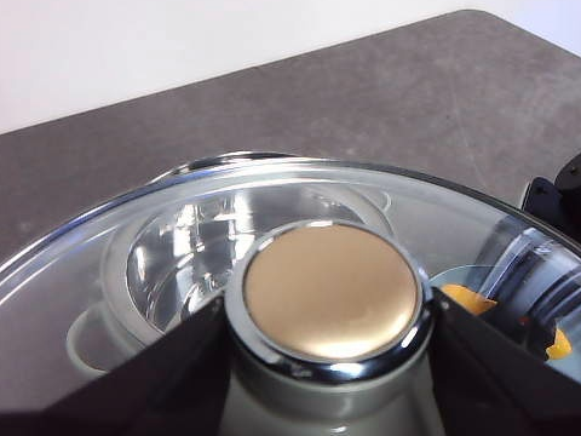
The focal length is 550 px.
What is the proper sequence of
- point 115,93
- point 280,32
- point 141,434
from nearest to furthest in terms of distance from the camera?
point 141,434 → point 115,93 → point 280,32

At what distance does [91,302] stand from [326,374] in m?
0.103

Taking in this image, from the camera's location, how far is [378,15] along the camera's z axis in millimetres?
1017

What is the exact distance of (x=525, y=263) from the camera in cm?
17.9

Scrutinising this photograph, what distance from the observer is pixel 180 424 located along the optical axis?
0.312 ft

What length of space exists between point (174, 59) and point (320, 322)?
819 millimetres

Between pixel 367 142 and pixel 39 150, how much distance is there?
446mm

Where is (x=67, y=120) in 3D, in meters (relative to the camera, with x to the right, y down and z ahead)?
(-0.320, -0.141, 0.814)

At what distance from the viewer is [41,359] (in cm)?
16.5

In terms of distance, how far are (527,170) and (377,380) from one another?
0.723m

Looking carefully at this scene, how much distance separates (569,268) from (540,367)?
9.7cm

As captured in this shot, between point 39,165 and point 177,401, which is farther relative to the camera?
point 39,165

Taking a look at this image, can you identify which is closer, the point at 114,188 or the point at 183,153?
the point at 114,188

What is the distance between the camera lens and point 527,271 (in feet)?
0.582

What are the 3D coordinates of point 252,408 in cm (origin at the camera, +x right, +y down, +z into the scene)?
(-0.8, 3.9, 11.5)

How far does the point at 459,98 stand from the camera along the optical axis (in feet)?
2.857

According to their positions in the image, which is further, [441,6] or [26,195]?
[441,6]

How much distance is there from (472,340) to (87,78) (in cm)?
80.8

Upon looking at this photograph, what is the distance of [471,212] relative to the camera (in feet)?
0.619

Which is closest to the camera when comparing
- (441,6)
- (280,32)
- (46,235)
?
(46,235)

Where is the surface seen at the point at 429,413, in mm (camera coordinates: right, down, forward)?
(31, 44, 123)

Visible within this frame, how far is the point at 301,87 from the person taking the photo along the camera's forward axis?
0.887 m

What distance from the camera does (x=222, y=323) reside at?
0.373 feet
